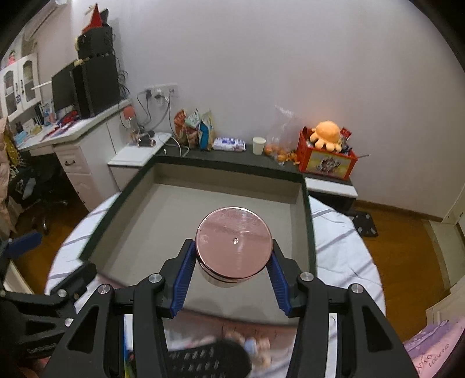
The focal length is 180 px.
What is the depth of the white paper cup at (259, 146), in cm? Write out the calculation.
Physical size ≈ 11.0 cm
Opposite edges: (259, 136), (259, 155)
Apparent size = 155 - 136 = 19 px
Distance = focal length × physical size / apparent size = 180 × 11.0 / 19 = 104.2 cm
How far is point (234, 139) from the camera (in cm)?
110.2
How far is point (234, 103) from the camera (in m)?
0.946
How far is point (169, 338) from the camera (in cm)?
15.5
